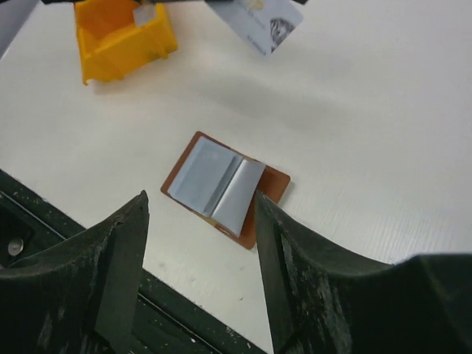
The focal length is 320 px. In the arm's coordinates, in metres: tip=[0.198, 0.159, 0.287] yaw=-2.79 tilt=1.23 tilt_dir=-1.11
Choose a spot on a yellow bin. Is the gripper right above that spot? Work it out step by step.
Yellow bin: pixel (116, 46)
Spot straight below the gripper: (276, 247)
Offset right in the image ≈ -0.207 m
Offset up in the image ≈ 0.295 m
Image right, in the arm's axes = (cos(yaw), sin(yaw)) = (cos(-2.79), sin(-2.79)) = (-0.939, -0.344)
Image up, in the arm's axes = (-sin(yaw), cos(yaw)) = (0.344, -0.939)
Move = offset right × image right + offset up × image up = -0.207 × (-0.939, -0.344) + 0.295 × (0.344, -0.939) = (0.296, -0.206) m
Target = tip + move = (0.198, 0.159) + (0.296, -0.206) = (0.494, -0.047) m
Distance to move = √(0.296² + (-0.206)²) = 0.361 m
Lined up (within 0.02 m)? 0.361 ≥ 0.02, so no
